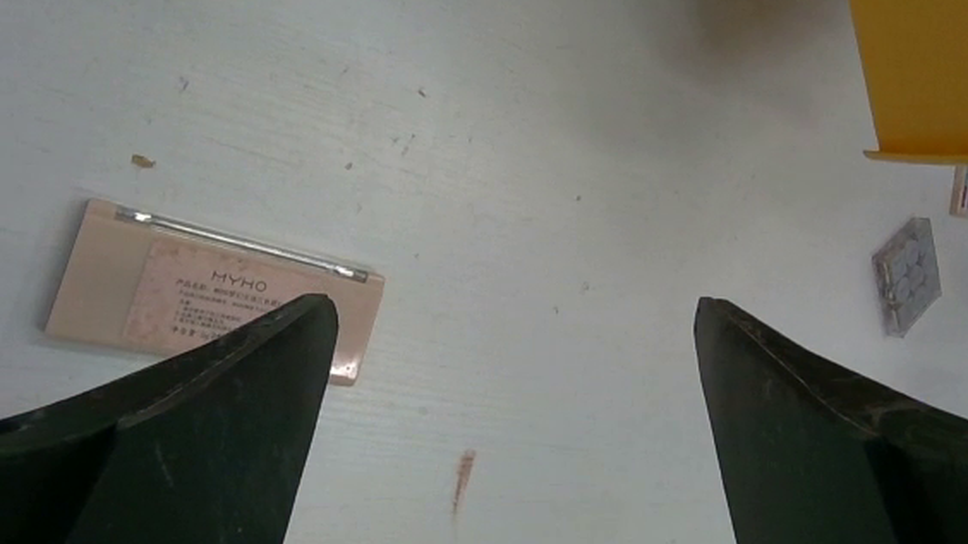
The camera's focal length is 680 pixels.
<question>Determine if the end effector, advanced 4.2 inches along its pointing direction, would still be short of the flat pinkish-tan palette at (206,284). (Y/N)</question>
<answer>N.</answer>
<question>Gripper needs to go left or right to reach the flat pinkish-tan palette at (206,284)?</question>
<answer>Left.</answer>
